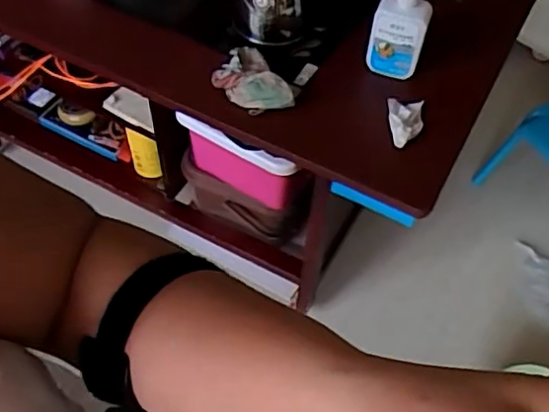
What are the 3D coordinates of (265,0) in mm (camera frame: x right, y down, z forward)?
(-16, -356, 1070)

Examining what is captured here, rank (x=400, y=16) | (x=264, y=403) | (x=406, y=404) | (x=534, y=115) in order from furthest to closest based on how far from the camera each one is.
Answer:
1. (x=534, y=115)
2. (x=400, y=16)
3. (x=264, y=403)
4. (x=406, y=404)

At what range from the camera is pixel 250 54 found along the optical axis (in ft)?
3.413

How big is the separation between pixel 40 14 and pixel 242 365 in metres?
1.113

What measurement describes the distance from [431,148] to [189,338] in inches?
36.61

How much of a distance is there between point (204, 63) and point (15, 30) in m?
0.364

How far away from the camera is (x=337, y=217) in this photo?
147.5 cm

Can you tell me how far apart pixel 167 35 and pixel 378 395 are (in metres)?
1.042

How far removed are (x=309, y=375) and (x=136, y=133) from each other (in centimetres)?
120.5

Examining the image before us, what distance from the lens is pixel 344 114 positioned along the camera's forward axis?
1.137 metres

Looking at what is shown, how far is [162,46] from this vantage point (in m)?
1.130

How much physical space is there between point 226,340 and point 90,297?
0.258 feet

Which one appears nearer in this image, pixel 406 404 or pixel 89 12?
pixel 406 404

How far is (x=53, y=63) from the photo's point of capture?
1.360 metres

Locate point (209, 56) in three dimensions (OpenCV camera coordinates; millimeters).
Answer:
(-115, -265, 1100)

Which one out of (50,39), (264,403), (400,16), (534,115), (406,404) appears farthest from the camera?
(534,115)

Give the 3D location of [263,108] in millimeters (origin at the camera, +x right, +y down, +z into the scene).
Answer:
(-18, -162, 1018)

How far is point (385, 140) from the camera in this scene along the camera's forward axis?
1131 mm

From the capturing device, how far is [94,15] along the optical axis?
116.9 cm

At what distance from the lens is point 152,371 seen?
25.7cm

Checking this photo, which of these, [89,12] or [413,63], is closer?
[413,63]

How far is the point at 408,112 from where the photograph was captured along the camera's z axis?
1.003 meters

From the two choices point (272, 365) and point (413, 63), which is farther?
point (413, 63)
